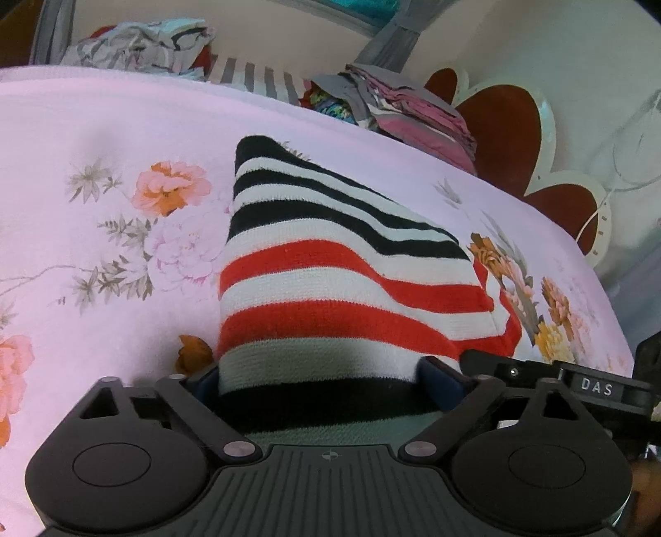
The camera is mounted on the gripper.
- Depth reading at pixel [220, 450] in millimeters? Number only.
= 61
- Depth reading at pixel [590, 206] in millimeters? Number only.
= 714
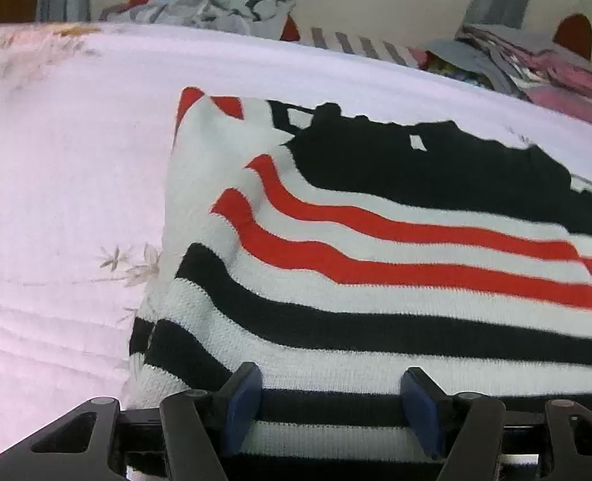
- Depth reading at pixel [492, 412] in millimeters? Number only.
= 84
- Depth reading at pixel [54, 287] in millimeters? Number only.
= 168
